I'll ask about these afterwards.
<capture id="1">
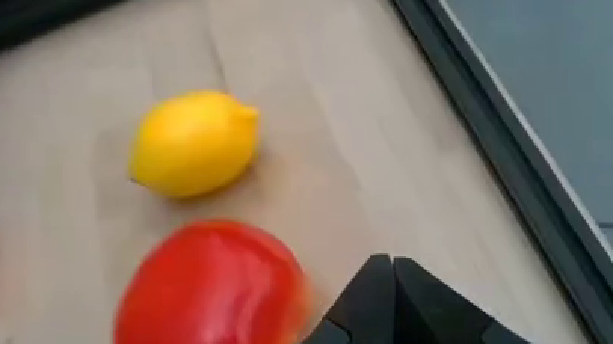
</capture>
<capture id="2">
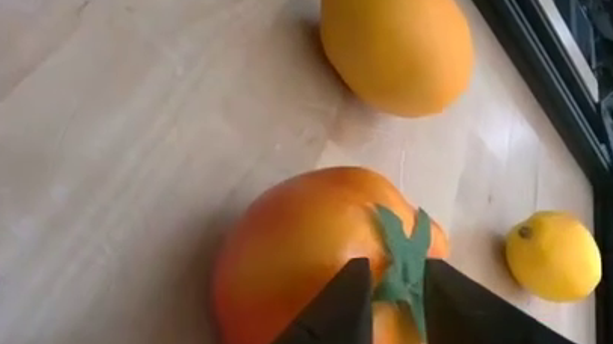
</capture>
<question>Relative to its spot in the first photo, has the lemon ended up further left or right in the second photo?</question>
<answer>Right.</answer>
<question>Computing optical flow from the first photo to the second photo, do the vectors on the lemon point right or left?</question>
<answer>Right.</answer>
